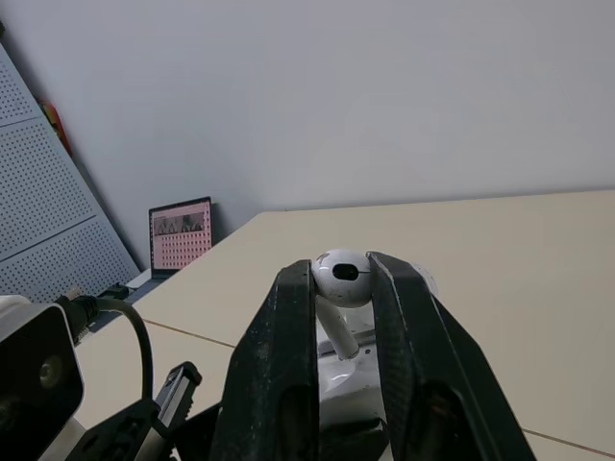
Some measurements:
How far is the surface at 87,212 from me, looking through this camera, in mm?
The surface at 87,212 appears at a camera distance of 1206 mm.
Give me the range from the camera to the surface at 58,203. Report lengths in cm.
The surface at 58,203 has a depth from the camera of 114.9 cm.
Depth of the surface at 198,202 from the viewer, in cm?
From the viewpoint of this photo, the surface at 198,202 is 93.0 cm away.
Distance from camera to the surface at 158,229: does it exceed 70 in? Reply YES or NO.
NO
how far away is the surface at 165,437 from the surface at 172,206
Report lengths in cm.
The surface at 172,206 and the surface at 165,437 are 91.2 cm apart.
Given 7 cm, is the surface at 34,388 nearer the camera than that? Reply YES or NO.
NO
